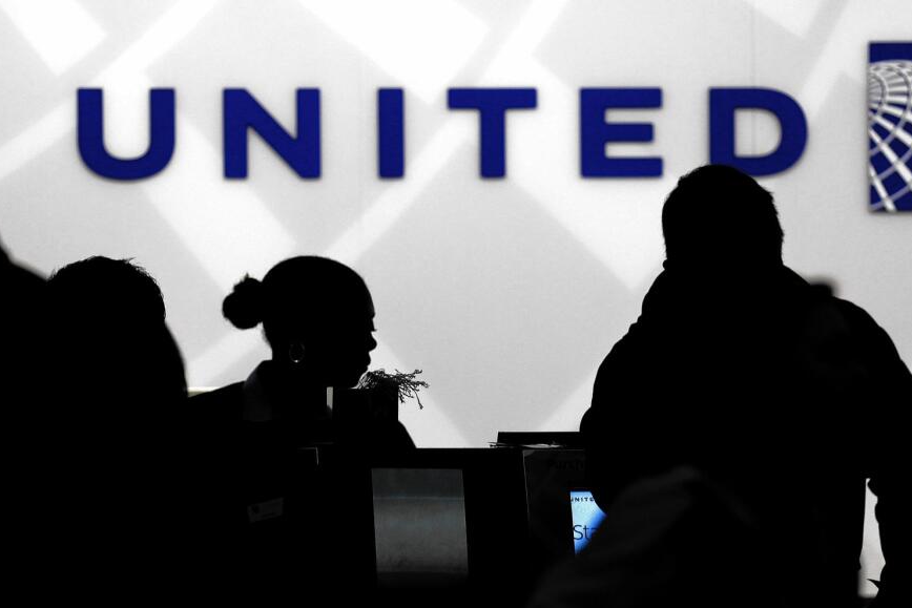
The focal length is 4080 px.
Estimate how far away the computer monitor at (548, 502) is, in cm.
1000.2
